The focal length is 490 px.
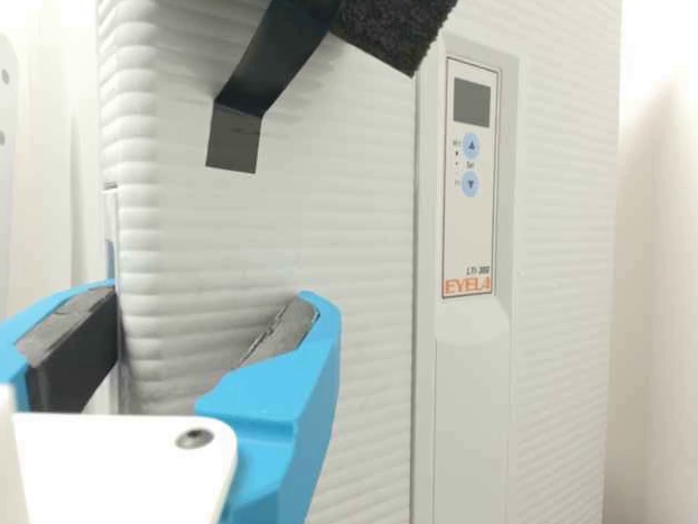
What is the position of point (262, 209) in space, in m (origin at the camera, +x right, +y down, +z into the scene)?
(-0.028, -0.017, 0.161)

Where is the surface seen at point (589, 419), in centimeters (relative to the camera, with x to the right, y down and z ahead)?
(13.5, 8.8, 27.7)

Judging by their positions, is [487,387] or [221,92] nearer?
[221,92]

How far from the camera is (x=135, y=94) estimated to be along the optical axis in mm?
141

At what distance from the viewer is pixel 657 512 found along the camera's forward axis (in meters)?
0.31

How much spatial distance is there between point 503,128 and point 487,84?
0.02 metres

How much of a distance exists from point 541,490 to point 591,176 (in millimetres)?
167

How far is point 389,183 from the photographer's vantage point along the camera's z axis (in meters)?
0.19

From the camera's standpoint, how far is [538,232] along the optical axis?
9.49 inches

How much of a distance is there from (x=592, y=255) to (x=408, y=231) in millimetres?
132

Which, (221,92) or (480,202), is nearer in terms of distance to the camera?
(221,92)

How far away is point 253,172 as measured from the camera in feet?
0.52

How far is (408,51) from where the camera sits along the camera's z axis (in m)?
0.14

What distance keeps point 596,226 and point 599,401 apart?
0.10 meters

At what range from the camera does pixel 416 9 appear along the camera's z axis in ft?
0.45

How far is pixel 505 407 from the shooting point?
0.770 feet

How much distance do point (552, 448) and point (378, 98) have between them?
0.652ft

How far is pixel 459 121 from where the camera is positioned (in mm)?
208

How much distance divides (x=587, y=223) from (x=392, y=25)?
0.587 ft

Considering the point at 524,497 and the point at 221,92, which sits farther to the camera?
the point at 524,497

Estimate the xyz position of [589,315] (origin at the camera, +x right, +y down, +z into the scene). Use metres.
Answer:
(0.133, 0.030, 0.272)
